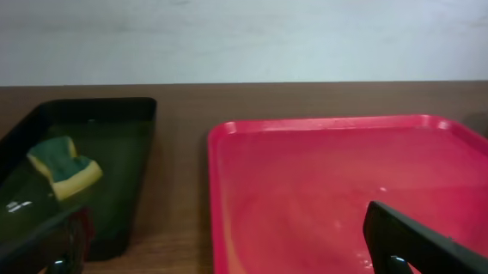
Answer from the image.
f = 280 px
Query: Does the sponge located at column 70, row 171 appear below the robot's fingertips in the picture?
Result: no
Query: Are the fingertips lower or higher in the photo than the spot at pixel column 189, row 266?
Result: higher
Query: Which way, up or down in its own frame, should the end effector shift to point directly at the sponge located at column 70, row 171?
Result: down
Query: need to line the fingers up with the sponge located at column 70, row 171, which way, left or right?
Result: left
